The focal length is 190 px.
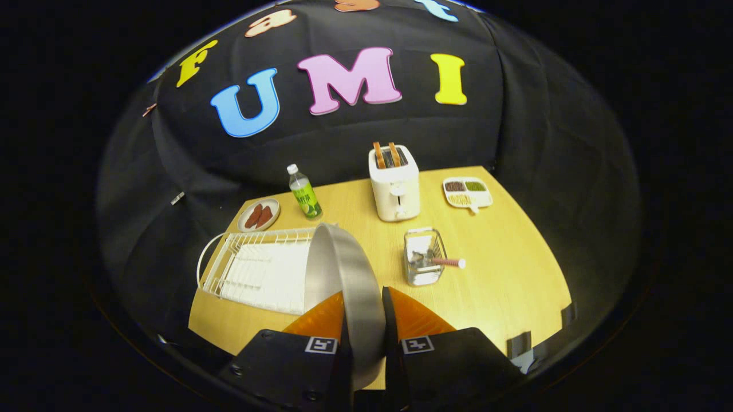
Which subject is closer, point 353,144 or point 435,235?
point 435,235

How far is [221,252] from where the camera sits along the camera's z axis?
0.427 meters

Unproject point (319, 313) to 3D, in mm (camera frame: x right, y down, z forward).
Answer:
(-32, 71, 96)

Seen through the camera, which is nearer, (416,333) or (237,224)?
(416,333)

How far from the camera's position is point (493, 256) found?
1.200 feet

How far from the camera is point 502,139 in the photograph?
746 mm

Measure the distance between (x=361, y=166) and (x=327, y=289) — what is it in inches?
25.58

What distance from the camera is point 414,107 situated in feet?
2.010

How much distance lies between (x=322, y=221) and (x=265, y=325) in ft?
1.306

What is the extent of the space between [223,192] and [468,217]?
1.091m

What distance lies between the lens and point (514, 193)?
0.804 metres

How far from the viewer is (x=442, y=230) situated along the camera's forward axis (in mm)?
464

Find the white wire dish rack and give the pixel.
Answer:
(257, 269)

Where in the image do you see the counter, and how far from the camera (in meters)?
(504, 274), 0.320 meters

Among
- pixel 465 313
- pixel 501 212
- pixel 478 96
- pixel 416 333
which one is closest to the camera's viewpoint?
pixel 416 333

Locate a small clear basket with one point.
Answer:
(424, 258)

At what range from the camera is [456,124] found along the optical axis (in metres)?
0.683

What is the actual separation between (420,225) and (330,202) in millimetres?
331

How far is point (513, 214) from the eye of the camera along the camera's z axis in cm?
45.4

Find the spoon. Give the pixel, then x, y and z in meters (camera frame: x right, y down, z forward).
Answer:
(449, 261), at (0.136, 0.096, 0.295)

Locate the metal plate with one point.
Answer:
(344,274)

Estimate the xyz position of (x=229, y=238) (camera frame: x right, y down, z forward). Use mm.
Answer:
(-457, 92, 472)

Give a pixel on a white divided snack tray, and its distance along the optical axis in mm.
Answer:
(468,191), 545 mm
